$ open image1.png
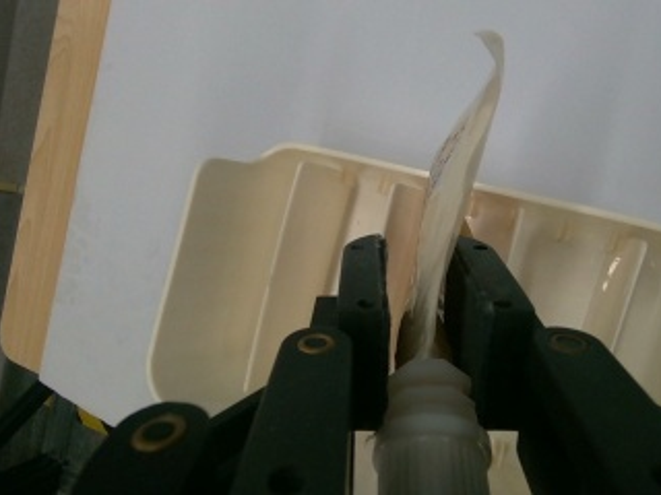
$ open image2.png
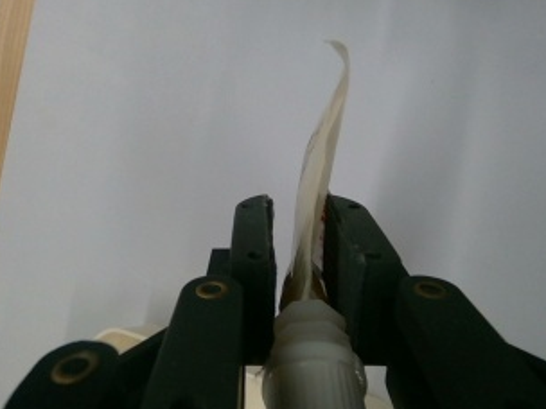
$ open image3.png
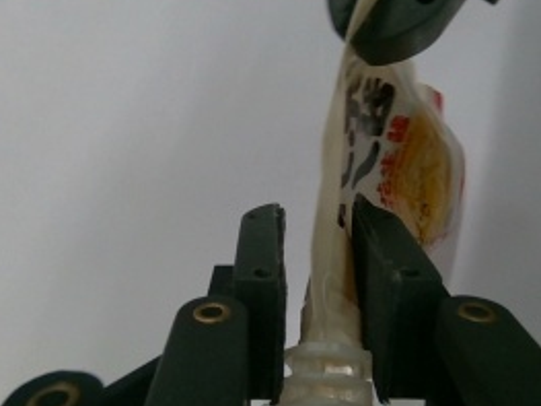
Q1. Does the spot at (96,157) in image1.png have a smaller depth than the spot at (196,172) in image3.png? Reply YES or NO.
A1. NO

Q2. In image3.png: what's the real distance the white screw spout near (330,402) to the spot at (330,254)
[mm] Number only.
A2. 34

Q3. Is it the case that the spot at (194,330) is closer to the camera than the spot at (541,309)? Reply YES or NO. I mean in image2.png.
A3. YES

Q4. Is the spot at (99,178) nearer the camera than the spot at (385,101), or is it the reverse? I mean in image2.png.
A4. spot at (385,101)

